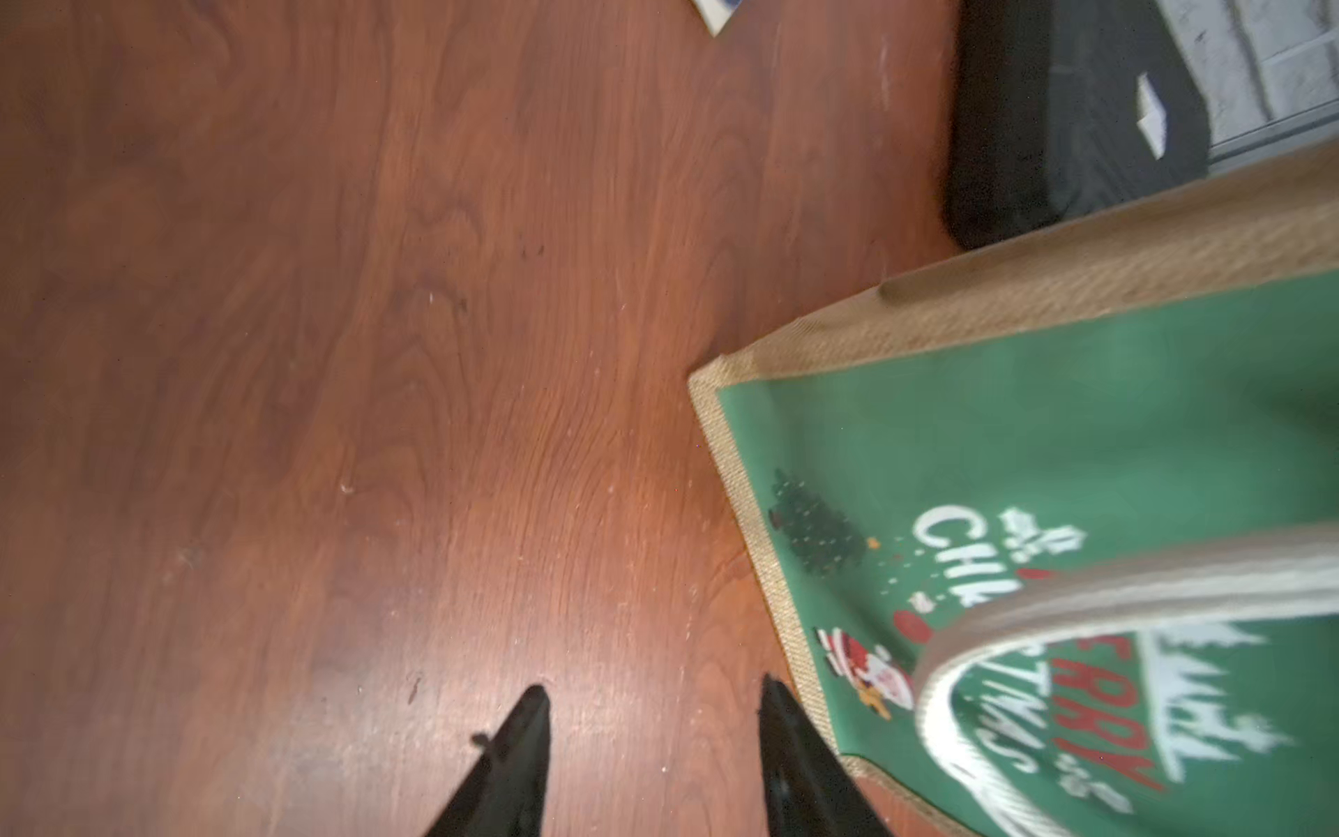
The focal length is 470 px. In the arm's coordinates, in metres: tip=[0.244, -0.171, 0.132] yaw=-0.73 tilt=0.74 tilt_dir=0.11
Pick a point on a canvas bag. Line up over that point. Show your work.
Canvas bag: pixel (1025, 455)
Where the gripper would land: (513, 572)
Offset right in the picture ~ 0.110 m
Offset up in the picture ~ 0.045 m
Picture right, in the arm's axes = (cos(yaw), sin(yaw)) = (cos(-0.73), sin(-0.73)) = (0.745, -0.667)
Picture up, in the arm's axes = (-sin(yaw), cos(yaw)) = (0.667, 0.745)
Move = offset right * picture right + offset up * picture up = 0.110 * (0.745, -0.667) + 0.045 * (0.667, 0.745) = (0.112, -0.040) m
Goal = tip + move = (0.244, -0.171) + (0.112, -0.040) = (0.356, -0.211) m
Distance to move = sqrt(0.112**2 + (-0.040)**2) = 0.119 m
Lined up already (within 0.02 m)? 0.119 >= 0.02, so no
